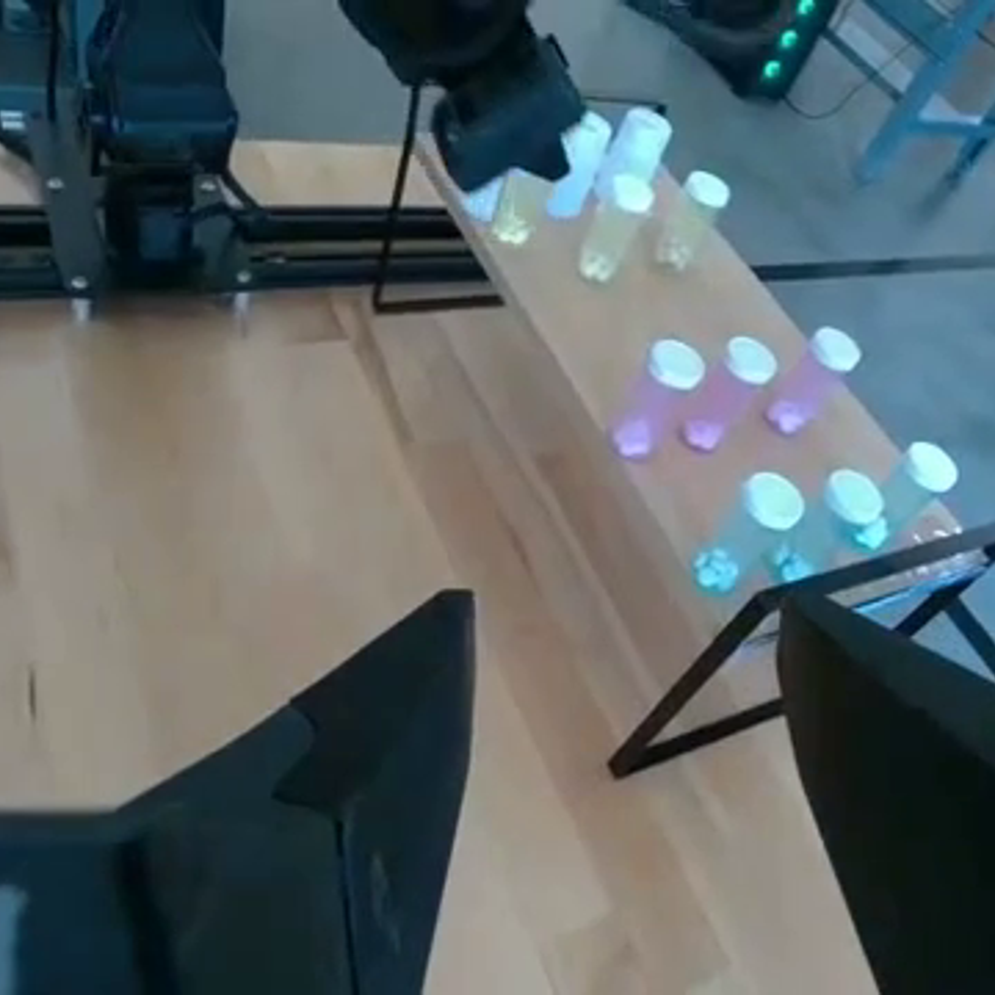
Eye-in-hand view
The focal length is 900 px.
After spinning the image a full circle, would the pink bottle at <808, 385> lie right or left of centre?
right

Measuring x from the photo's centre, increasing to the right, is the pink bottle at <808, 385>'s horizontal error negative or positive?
positive

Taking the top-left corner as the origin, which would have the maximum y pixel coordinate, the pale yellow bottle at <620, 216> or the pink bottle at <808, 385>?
the pink bottle

